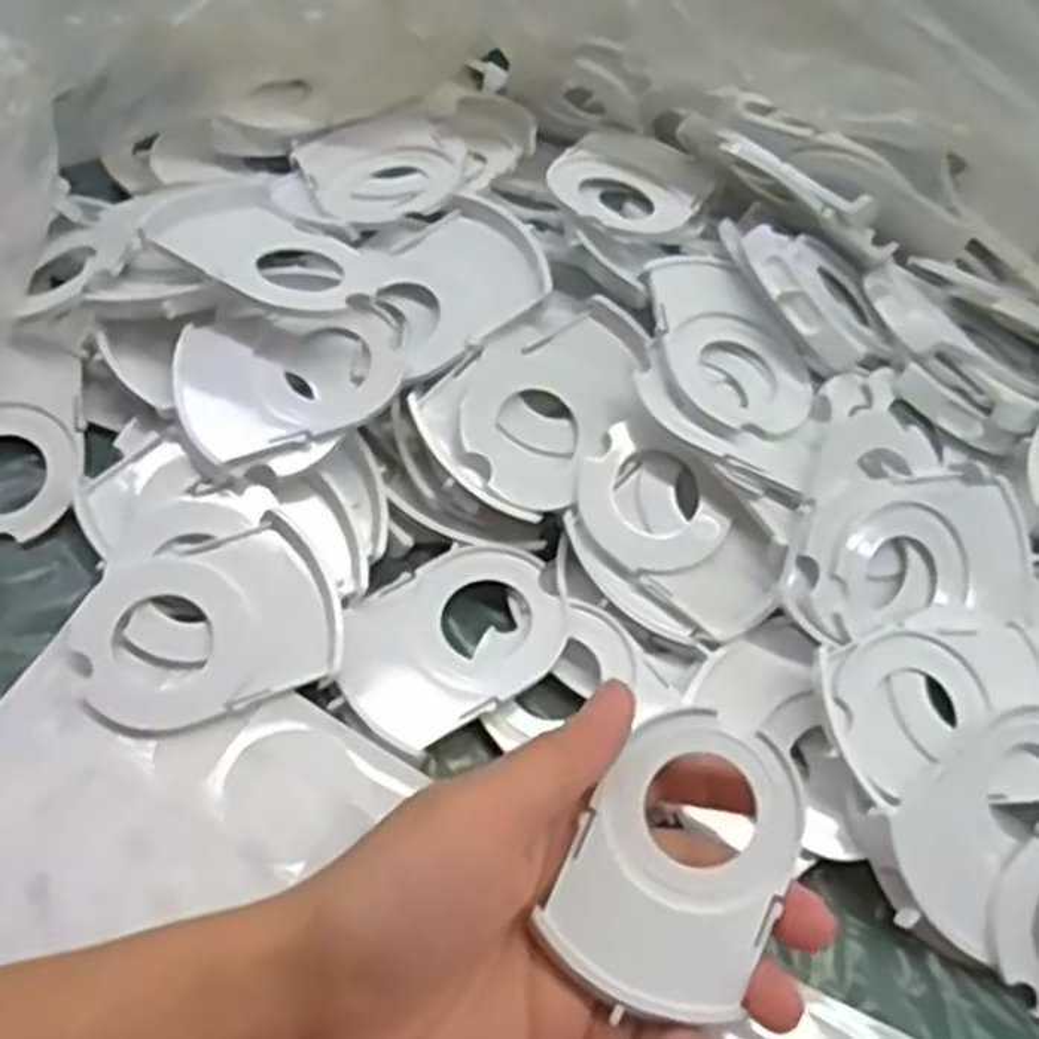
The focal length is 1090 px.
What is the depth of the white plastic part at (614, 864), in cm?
28.4
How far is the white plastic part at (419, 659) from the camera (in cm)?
34.9
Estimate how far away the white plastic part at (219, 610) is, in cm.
33.9
